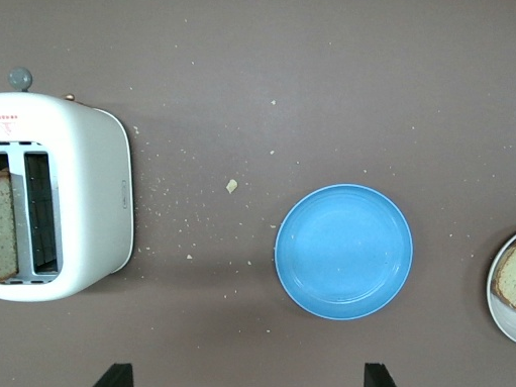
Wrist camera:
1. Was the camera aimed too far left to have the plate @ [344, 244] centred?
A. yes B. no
A. yes
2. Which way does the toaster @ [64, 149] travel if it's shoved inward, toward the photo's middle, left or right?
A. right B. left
A. right
